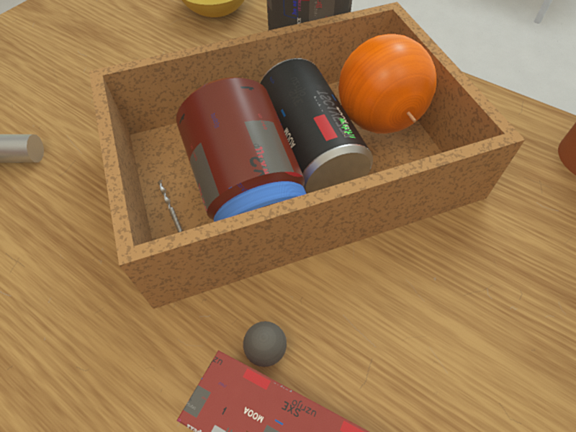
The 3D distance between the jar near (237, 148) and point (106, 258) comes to 0.153 m.
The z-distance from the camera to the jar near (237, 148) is 0.289 m.
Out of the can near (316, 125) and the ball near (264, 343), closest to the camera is the ball.
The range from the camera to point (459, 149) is 0.307 m.
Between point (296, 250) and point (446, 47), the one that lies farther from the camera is point (446, 47).
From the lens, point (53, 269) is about 0.340 m away.
